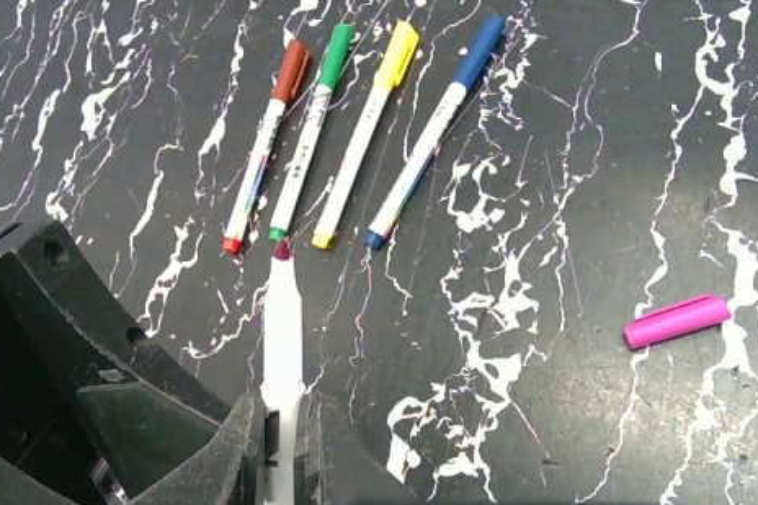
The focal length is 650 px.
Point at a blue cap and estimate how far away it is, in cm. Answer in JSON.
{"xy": [487, 40], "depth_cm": 34.8}
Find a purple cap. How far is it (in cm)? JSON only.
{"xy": [701, 311], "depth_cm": 27.5}
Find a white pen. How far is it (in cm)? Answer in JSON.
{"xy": [283, 306], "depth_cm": 14.0}
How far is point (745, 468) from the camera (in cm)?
26.4
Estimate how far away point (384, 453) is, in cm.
33.2
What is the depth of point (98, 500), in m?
0.198
